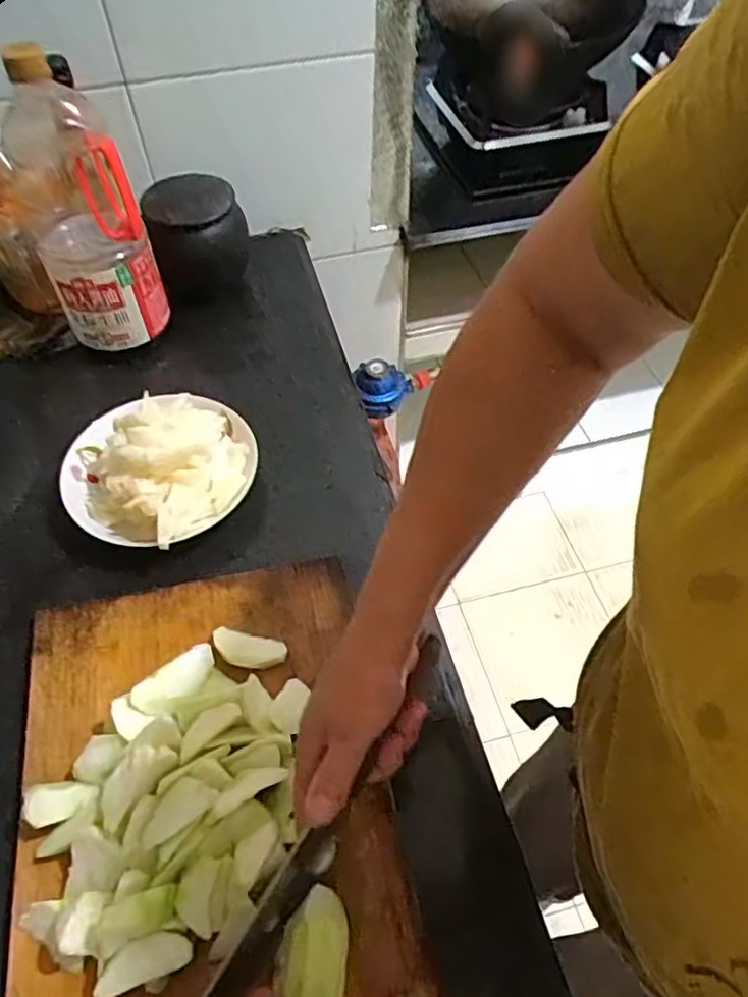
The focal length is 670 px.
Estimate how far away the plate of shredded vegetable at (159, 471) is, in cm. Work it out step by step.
Edge pixels: (60, 469), (258, 469)
Actual size ≈ 18.5 cm
Apparent size = 258 - 60 = 198 px
Distance from the camera = focal length × actual size / apparent size = 670 × 18.5 / 198 = 62.6 cm
